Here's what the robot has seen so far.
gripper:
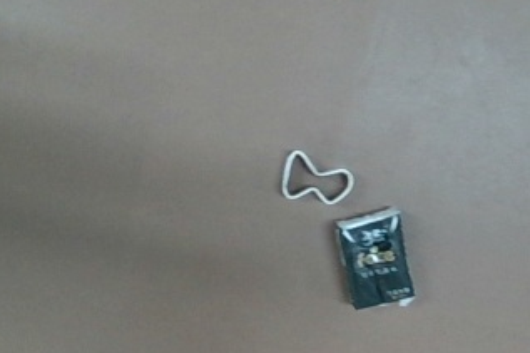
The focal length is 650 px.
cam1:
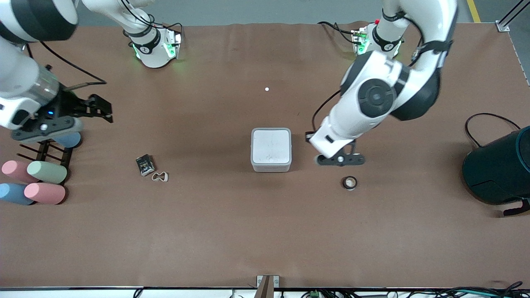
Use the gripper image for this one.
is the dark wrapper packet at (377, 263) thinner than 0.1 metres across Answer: Yes
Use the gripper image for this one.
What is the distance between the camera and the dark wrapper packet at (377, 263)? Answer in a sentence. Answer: Relative to the camera, the dark wrapper packet at (377, 263) sits at a depth of 0.524 metres.
